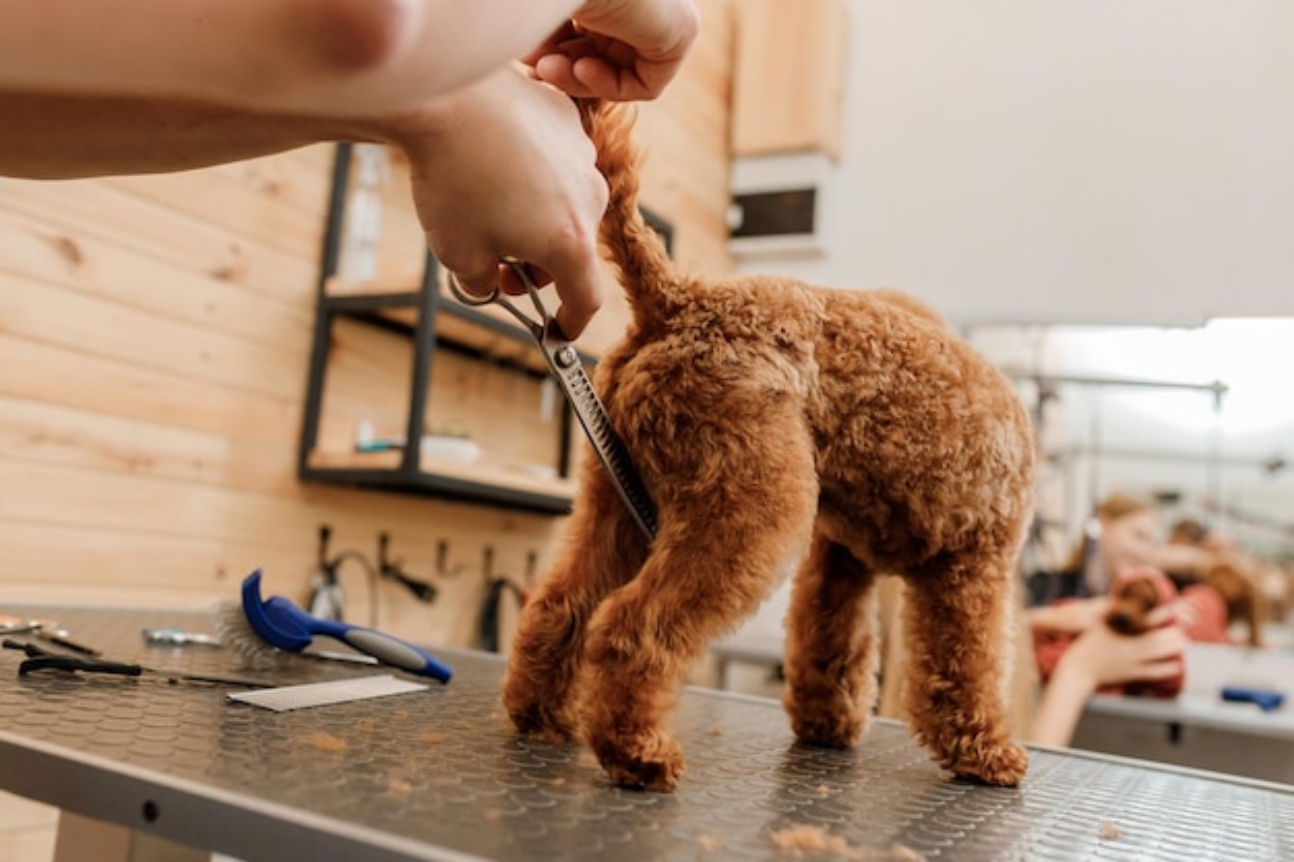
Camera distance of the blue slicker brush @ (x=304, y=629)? 1101 mm
